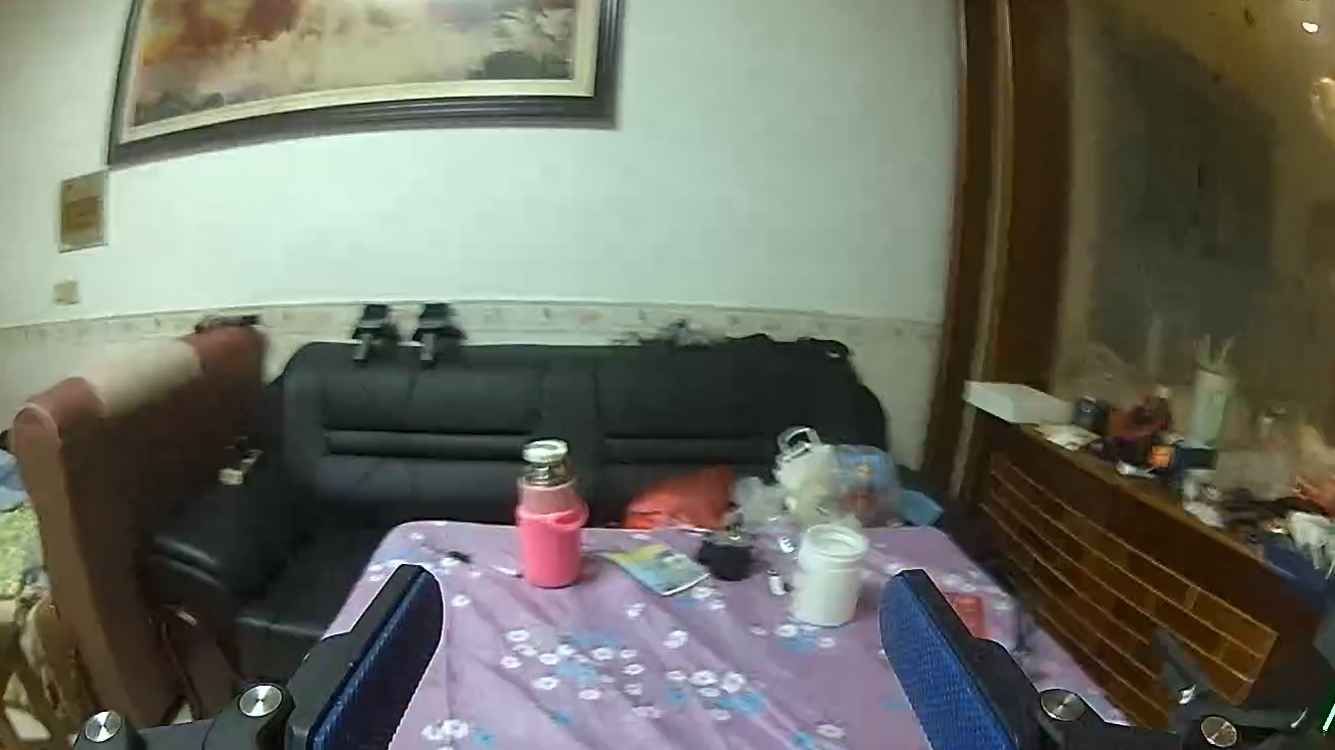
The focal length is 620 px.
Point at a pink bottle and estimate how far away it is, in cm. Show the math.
Position in the image: (548, 516)
Edge pixels: (551, 439), (551, 587)
Size in pixels = 587 - 439 = 148 px
Real size ~ 19.2 cm
Depth = focal length * real size / size in pixels = 620 * 19.2 / 148 = 80.4 cm
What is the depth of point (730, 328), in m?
1.991
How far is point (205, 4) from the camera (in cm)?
139.2
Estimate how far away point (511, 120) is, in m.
1.720
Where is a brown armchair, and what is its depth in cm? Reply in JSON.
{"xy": [202, 393], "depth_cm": 138.4}
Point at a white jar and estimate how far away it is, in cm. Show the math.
Position in the image: (833, 552)
Edge pixels: (818, 626), (837, 524)
Size in pixels = sqrt((837 - 818)**2 + (626 - 524)**2) = 104 px
Real size ~ 12.9 cm
Depth = focal length * real size / size in pixels = 620 * 12.9 / 104 = 76.9 cm
